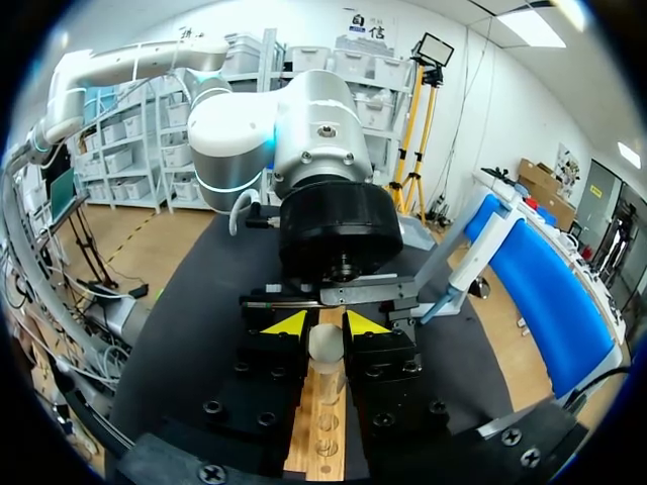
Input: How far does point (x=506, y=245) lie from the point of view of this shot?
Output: Approx. 0.182 m
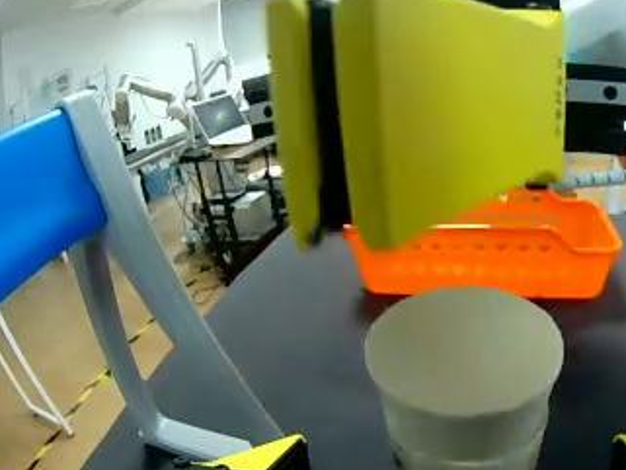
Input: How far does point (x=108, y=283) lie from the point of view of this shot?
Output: Approx. 0.258 m
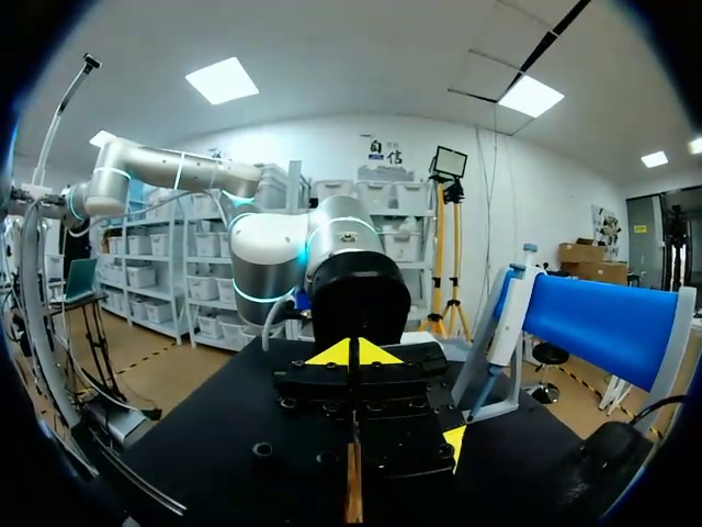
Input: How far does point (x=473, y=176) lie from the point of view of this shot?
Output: Approx. 2.308 m
